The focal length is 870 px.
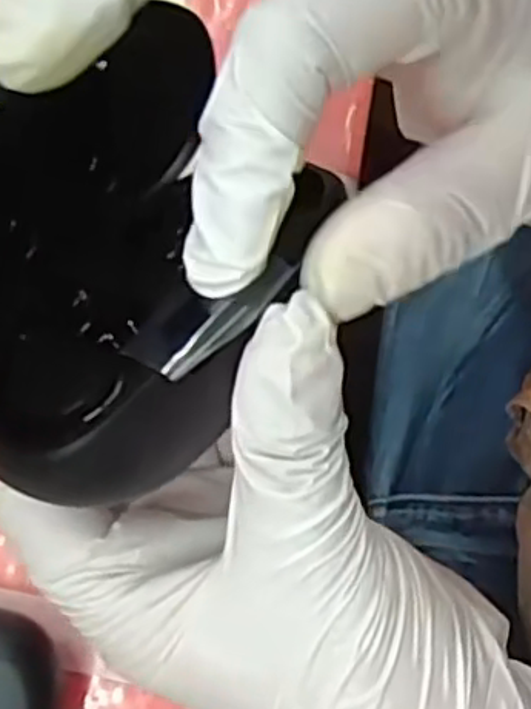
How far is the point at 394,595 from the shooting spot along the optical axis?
169 millimetres

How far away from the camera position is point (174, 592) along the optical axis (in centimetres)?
17.9

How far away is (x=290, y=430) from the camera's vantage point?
0.502ft

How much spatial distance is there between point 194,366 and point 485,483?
229mm

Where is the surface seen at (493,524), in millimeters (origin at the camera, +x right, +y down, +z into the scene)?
(88, 65, 332)

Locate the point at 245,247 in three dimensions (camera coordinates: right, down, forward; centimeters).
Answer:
(-0.3, -1.8, 14.6)

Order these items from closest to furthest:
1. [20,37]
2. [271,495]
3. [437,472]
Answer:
[20,37]
[271,495]
[437,472]

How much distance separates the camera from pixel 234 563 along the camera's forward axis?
169mm

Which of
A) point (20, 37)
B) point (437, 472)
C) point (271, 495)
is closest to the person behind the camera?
point (20, 37)

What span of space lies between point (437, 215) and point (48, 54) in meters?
0.069

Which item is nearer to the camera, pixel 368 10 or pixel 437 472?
pixel 368 10

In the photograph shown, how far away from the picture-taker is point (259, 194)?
0.467 feet

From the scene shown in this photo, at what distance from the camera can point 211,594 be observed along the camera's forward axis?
174 mm

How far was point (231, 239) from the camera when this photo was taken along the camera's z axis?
0.479ft

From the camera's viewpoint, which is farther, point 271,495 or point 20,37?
point 271,495

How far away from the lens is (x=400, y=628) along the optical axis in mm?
169

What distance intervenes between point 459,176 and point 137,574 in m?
0.102

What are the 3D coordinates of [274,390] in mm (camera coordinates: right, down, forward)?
(2, 6, 149)

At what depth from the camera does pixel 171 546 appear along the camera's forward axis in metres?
0.187

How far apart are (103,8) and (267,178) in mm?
36

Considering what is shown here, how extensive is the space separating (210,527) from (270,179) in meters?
0.083

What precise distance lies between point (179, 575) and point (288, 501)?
36 mm
